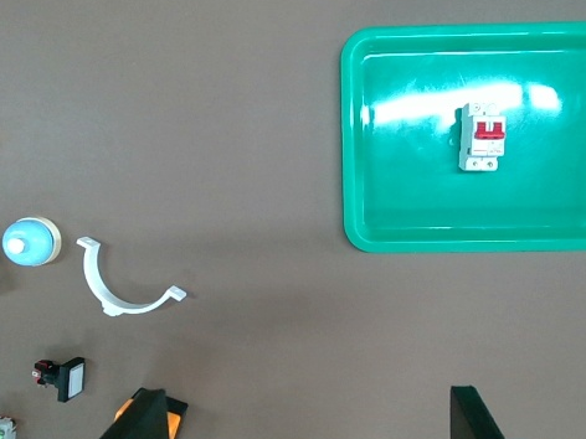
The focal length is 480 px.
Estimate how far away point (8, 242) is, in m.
0.592
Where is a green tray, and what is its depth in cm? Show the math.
Position in the image: (556, 77)
Edge pixels: (485, 26), (489, 251)
Apparent size = √((489 − 485)² + (251 − 26)²) = 225 px
Real size ≈ 26.3 cm
Distance from the camera = focal length × real size ÷ apparent size = 480 × 26.3 ÷ 225 = 56.1 cm
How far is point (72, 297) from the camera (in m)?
0.638
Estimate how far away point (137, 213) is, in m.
0.619
